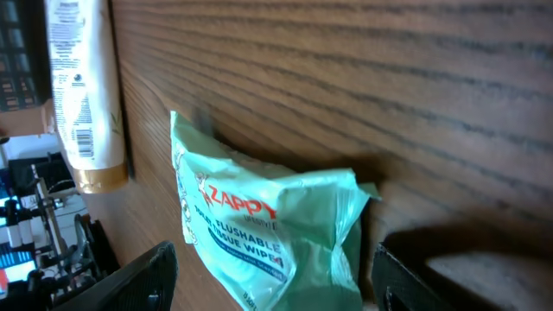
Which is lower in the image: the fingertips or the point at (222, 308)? the point at (222, 308)
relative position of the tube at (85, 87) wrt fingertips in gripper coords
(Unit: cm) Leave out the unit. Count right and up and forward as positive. (-17.0, +2.2, +17.7)
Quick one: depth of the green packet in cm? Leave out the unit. 9.9
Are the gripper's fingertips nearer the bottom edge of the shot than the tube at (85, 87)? yes
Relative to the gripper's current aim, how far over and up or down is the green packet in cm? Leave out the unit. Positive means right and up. (-0.1, +0.6)
